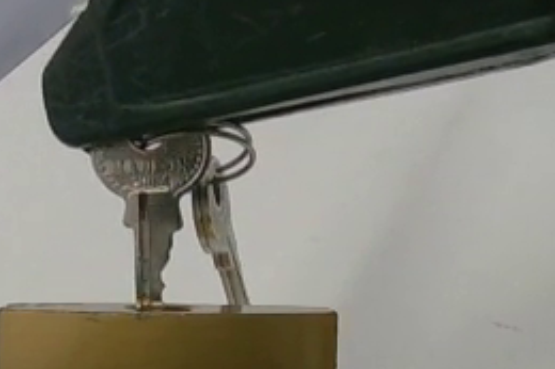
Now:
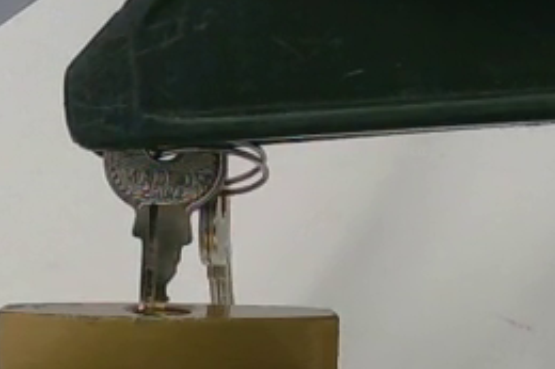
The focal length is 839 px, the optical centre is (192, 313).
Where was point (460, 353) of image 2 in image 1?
[445, 362]
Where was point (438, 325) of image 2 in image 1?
[421, 336]
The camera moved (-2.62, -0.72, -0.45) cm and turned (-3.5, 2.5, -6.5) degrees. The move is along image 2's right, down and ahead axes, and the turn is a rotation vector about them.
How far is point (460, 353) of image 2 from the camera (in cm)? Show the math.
In image 1: (445, 362)
Lens distortion: small
Without the rotation = (445, 362) rotated by (3.5, -2.5, 6.5) degrees = (401, 336)
Shift in x = 401 - 460 = -59 px
Pixels from centre = 401 - 192 = 209 px
Depth = (focal length · move right - pixels from centre · move ahead) / shift = (839 · (-2.62) - 209 · (-0.45)) / (-59) = (-2198.18 - (-94.05)) / (-59) = -2104.13 / (-59) = 35.7 cm
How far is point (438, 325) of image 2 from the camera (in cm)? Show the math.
In image 1: (421, 336)
Lens distortion: small
Without the rotation = (421, 336) rotated by (3.5, -2.5, 6.5) degrees = (381, 308)
Shift in x = 381 - 438 = -57 px
Pixels from centre = 381 - 192 = 189 px
Depth = (focal length · move right - pixels from centre · move ahead) / shift = (839 · (-2.62) - 189 · (-0.45)) / (-57) = (-2198.18 - (-85.05)) / (-57) = -2113.13 / (-57) = 37.1 cm
